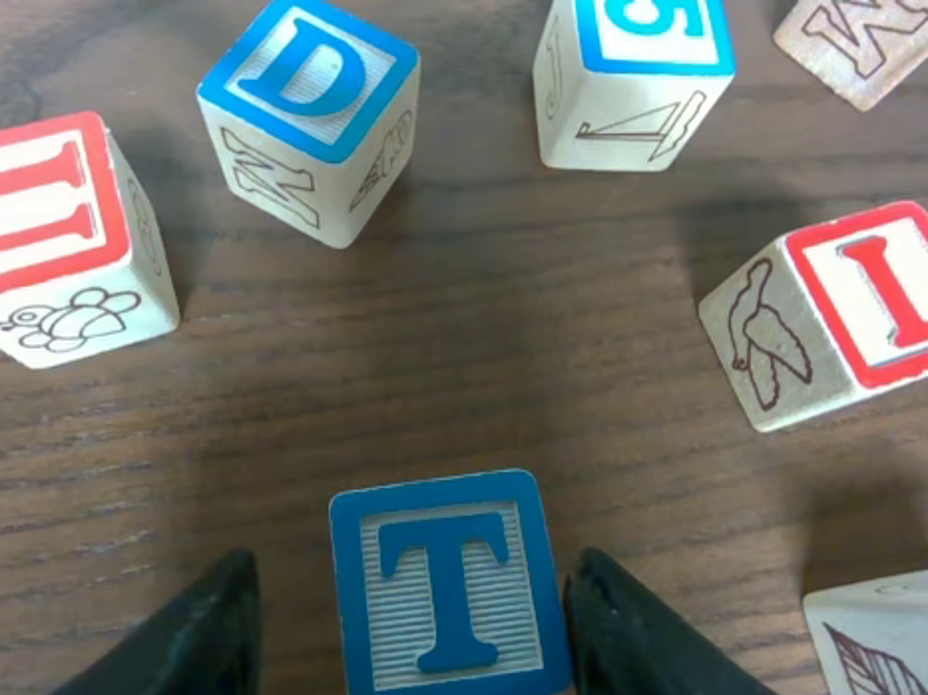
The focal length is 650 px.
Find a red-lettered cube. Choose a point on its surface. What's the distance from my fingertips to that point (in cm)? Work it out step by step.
Where the fingertips would meet: pixel (403, 588), depth ~ 9.5 cm
Red-lettered cube: pixel (48, 271), depth ~ 9.9 cm
Ahead = object depth - fingertip depth = 9.9 - 9.5 = 0.4 cm
Right of the fingertips ~ -5.4 cm
Down from the fingertips ~ -4.7 cm
Distance = sqrt(ahead**2 + right**2 + down**2) = sqrt(0.4**2 + (-5.4)**2 + (-4.7)**2) = 7.2 cm
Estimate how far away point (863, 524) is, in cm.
12.6
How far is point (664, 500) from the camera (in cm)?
12.5
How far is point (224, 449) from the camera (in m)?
0.122
